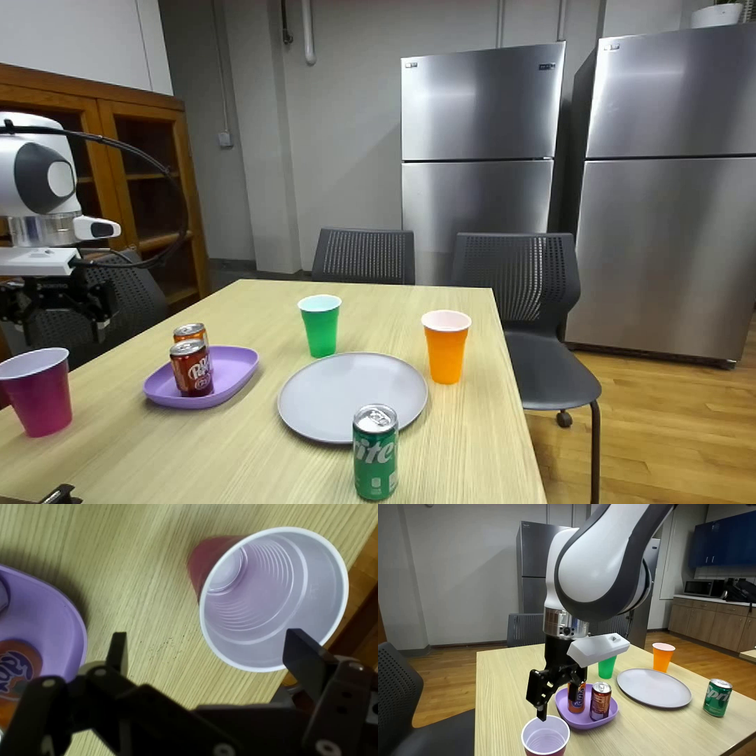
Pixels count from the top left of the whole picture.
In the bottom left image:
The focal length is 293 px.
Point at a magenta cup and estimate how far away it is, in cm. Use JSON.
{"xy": [268, 600], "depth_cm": 23.6}
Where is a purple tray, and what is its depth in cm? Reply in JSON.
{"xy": [46, 618], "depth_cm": 29.0}
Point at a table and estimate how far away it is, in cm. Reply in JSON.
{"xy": [140, 588], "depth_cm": 29.1}
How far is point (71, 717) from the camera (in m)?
0.115
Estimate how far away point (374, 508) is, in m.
0.284
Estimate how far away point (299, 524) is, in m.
0.282
